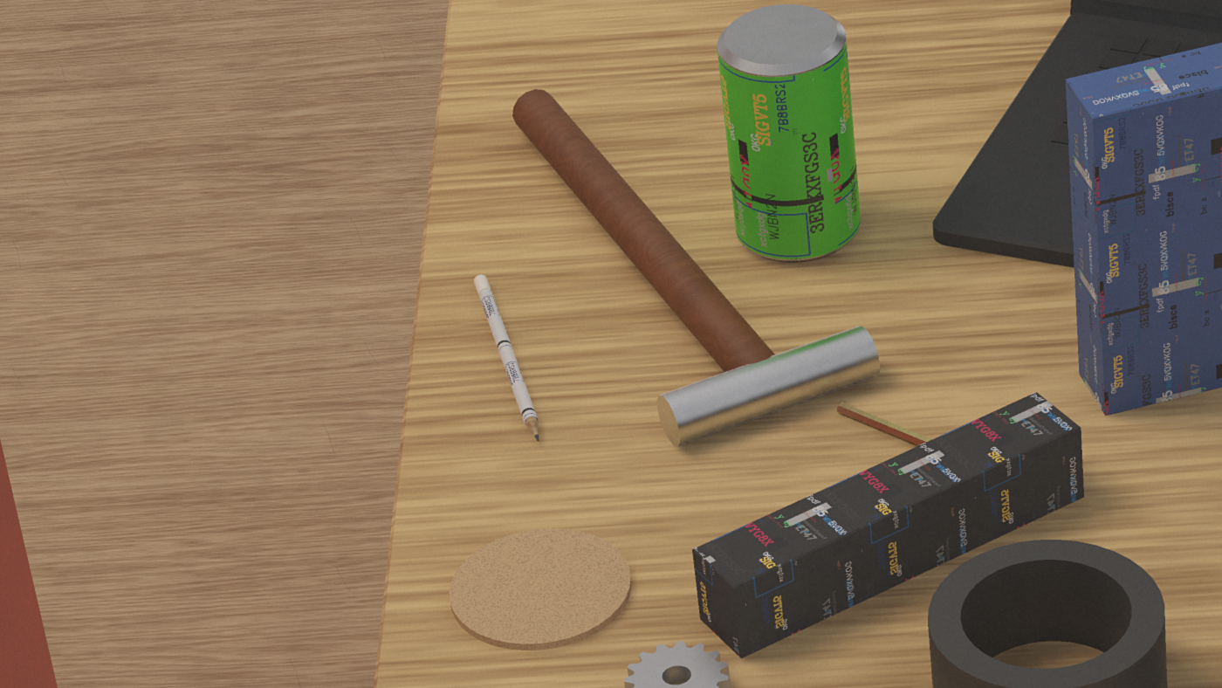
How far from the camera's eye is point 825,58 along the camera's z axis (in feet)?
7.08

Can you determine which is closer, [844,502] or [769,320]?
[844,502]

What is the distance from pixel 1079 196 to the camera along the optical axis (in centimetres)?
204.1

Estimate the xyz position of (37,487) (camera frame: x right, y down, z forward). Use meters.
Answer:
(-0.433, 0.108, 3.222)

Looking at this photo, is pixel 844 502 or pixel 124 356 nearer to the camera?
pixel 844 502

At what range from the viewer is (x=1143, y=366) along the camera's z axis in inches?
81.77

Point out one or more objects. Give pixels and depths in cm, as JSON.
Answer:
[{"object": "pen", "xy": [507, 354], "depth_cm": 217.0}]

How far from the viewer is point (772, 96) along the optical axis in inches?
85.00

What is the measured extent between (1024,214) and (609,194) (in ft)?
0.71

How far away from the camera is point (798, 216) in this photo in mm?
2201

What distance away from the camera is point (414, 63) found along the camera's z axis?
366.3 centimetres

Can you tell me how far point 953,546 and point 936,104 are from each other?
15.64 inches

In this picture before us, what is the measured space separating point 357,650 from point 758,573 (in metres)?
1.11

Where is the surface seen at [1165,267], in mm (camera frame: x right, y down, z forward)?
(266, -37, 2047)

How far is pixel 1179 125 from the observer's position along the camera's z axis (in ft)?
6.57

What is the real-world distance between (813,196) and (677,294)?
0.09 m

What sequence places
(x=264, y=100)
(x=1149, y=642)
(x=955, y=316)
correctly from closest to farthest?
(x=1149, y=642), (x=955, y=316), (x=264, y=100)

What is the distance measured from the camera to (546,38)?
242.9cm
